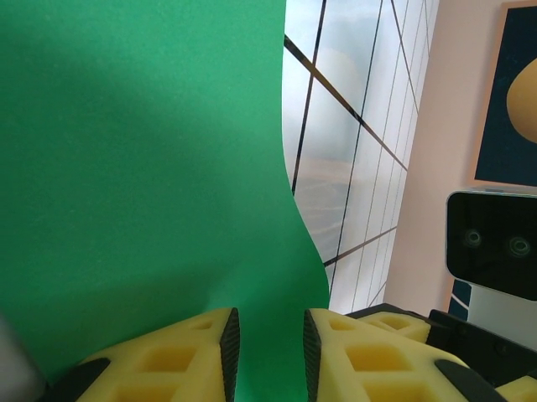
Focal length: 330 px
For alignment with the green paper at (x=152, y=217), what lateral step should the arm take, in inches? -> For the green paper at (x=152, y=217): 1.1 in to the left.
